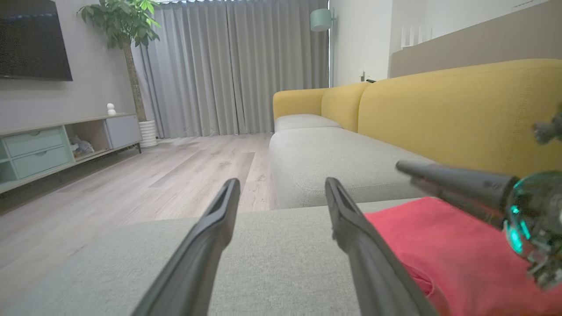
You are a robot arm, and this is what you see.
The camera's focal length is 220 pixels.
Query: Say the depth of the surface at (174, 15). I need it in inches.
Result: Estimated at 121.1 in.
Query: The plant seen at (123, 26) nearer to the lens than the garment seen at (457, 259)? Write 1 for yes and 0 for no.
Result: 0
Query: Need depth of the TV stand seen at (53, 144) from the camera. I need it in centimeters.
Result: Close to 151.4 cm.
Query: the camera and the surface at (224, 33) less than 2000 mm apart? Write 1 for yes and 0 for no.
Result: 0
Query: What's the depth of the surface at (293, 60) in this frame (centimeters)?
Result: Approximately 332.4 cm.
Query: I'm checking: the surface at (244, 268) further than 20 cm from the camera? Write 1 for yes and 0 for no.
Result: 1
